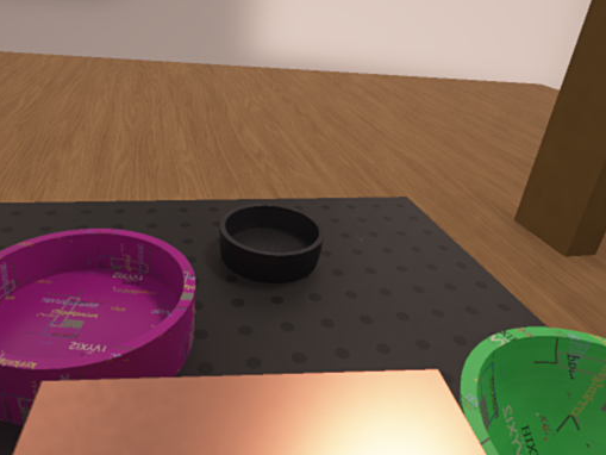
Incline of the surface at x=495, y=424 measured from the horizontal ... 57°
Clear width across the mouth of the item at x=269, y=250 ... 5.6 cm
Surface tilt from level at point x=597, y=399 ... 60°
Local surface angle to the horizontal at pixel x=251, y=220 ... 86°
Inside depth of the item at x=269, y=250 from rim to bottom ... 1.6 cm
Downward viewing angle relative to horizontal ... 28°
